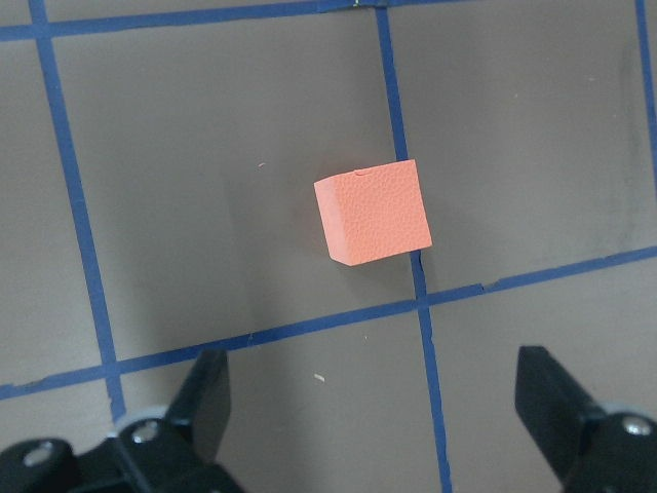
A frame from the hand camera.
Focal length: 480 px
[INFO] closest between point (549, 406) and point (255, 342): Point (549, 406)
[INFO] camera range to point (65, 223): 33 centimeters
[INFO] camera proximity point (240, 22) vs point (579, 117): Point (240, 22)
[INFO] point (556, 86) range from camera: 40 centimeters
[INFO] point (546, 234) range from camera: 40 centimeters
